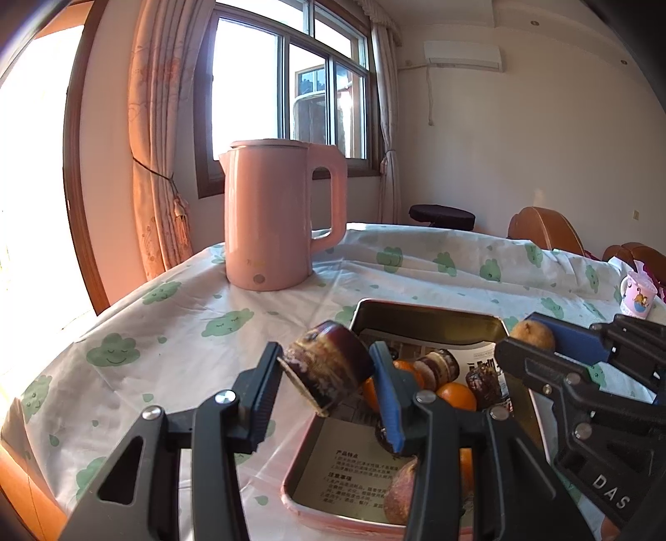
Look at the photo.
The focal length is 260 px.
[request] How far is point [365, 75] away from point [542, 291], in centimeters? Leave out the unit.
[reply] 236.3
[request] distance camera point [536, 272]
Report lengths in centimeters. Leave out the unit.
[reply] 35.6
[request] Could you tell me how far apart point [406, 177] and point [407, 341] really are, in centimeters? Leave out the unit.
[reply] 250.0
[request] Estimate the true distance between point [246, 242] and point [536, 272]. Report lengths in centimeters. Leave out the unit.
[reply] 50.8
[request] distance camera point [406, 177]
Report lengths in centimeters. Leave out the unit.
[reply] 234.2
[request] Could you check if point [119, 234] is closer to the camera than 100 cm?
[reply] yep
